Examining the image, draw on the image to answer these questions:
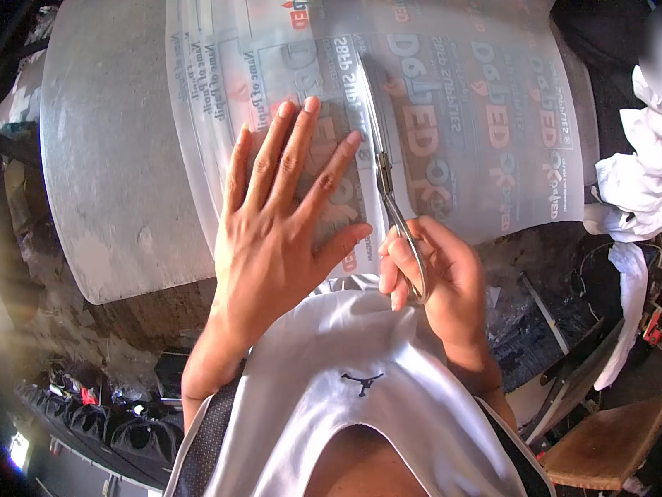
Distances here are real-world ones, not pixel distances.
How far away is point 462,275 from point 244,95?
0.24 m

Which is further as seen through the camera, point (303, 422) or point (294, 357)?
point (294, 357)

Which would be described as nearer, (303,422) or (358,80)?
(358,80)

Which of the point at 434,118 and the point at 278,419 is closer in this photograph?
the point at 434,118

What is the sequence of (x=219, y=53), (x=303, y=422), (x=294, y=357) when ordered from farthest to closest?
(x=294, y=357), (x=303, y=422), (x=219, y=53)

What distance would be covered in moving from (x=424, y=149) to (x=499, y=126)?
0.10 meters

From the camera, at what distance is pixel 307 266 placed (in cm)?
21.9

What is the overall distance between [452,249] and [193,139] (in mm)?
245

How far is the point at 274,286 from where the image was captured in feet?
0.68

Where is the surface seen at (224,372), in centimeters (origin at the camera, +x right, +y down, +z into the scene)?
(-13.1, 15.0, 26.6)

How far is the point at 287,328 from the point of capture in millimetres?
358

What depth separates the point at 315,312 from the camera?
0.39 metres

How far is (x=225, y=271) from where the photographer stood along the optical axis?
21.2cm

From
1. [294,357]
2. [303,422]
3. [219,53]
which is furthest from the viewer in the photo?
[294,357]

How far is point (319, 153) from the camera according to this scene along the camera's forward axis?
0.690ft

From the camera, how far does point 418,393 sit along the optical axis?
0.27 m

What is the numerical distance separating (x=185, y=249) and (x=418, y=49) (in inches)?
11.76

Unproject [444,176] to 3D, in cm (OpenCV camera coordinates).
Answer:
(11.1, -7.0, 22.6)

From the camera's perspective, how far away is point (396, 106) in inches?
7.89

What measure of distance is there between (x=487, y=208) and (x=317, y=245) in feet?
0.62

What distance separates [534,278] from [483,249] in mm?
598

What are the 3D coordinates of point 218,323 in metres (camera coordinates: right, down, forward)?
(-0.106, 0.071, 0.219)

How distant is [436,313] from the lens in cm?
19.5
